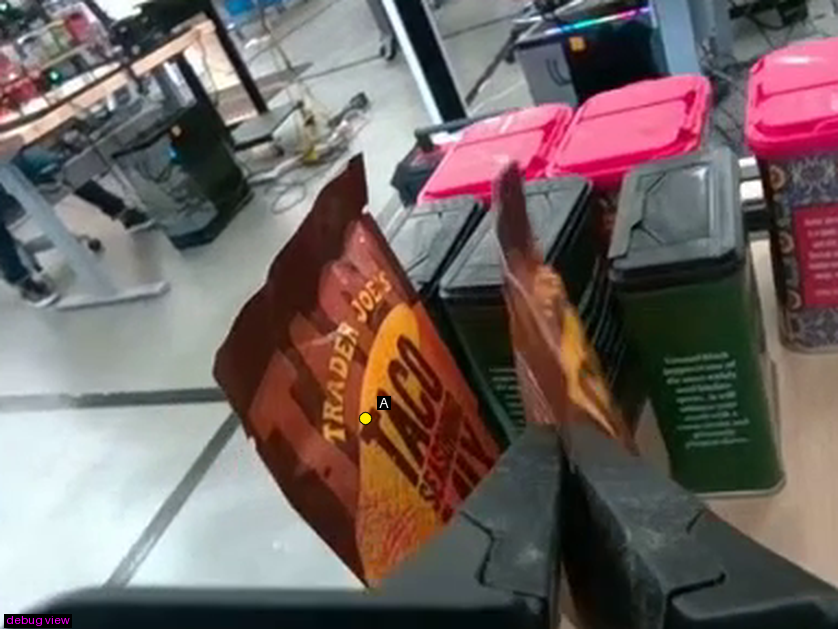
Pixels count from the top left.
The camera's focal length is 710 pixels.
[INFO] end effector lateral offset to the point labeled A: 4 cm to the left
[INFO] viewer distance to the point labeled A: 14 cm
